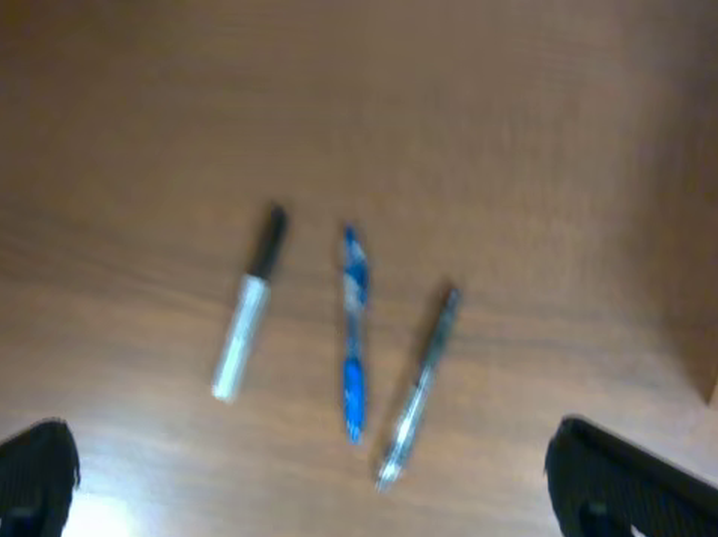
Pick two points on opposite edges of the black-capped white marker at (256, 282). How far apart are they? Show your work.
Real size: about 13.8 cm
Endpoints: (222, 400), (279, 207)
Size in the image = sqrt((279 - 222)^2 + (400 - 207)^2) = 201 px
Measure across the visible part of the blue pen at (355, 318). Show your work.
Real size: about 13.6 cm
Endpoints: (355, 236), (355, 442)
Size in the image = 442 - 236 = 206 px
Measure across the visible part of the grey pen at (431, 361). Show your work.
Real size: about 14.4 cm
Endpoints: (383, 491), (458, 290)
Size in the image = sqrt((458 - 383)^2 + (491 - 290)^2) = 215 px
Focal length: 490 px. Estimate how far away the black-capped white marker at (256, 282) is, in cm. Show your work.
Depth = focal length * real size / size in the image = 490 * 13.8 / 201 = 33.6 cm
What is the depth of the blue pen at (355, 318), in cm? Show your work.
Depth = focal length * real size / size in the image = 490 * 13.6 / 206 = 32.3 cm
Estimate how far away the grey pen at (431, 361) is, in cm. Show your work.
Depth = focal length * real size / size in the image = 490 * 14.4 / 215 = 32.8 cm
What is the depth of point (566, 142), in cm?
31.5
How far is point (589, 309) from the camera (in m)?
0.31
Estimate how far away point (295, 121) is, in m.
0.34
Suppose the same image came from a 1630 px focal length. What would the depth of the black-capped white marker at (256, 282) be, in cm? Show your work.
Depth = focal length * real size / size in the image = 1630 * 13.8 / 201 = 111.9 cm
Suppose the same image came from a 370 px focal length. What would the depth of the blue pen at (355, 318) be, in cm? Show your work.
Depth = focal length * real size / size in the image = 370 * 13.6 / 206 = 24.4 cm
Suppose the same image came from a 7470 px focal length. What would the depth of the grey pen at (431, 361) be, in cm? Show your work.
Depth = focal length * real size / size in the image = 7470 * 14.4 / 215 = 500.3 cm
